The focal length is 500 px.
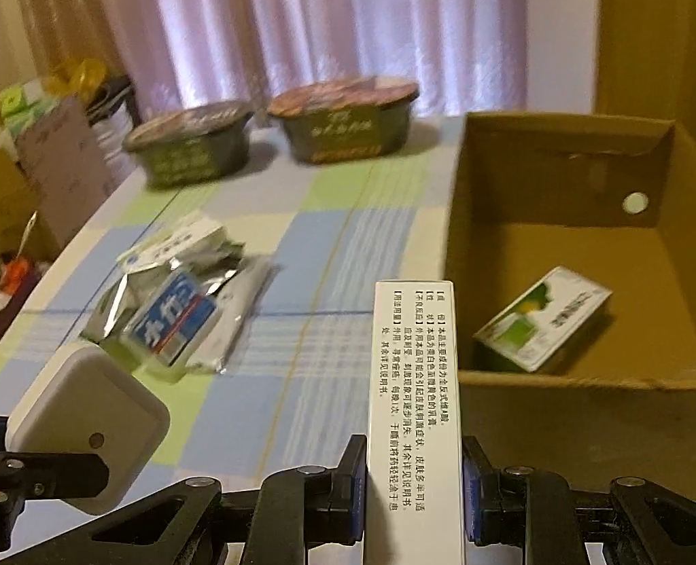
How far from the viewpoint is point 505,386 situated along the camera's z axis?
211 millimetres

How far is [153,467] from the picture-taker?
0.36 m

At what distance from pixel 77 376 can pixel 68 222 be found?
135.4 centimetres

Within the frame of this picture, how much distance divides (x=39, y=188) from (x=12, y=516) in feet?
4.34

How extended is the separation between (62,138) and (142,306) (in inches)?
46.38

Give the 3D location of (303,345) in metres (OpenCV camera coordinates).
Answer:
(-0.039, 0.055, 0.443)

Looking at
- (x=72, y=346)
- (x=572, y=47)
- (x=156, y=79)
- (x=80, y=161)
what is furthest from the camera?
(x=156, y=79)

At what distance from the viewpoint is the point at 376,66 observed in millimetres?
1609

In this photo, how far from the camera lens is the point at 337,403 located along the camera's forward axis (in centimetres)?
38.6

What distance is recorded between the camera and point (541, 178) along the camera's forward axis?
19.15 inches

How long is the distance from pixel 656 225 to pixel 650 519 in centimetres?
51.5

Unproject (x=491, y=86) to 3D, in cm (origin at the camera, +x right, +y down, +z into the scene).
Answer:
(45.6, -65.9, 155.1)

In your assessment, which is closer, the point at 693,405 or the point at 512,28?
the point at 693,405

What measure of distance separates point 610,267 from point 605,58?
0.43 meters

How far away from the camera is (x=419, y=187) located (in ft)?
2.05

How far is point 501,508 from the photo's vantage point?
0.09 m

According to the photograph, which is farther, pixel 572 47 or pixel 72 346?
pixel 572 47

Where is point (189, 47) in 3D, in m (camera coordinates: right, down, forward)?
(-0.562, -0.814, 1.568)

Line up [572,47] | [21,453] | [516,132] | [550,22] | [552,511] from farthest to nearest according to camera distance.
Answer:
[550,22] → [572,47] → [516,132] → [21,453] → [552,511]

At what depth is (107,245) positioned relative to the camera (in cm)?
65.6

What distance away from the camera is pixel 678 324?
1.238ft

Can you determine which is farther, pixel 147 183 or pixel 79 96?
pixel 79 96

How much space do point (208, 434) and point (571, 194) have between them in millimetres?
417
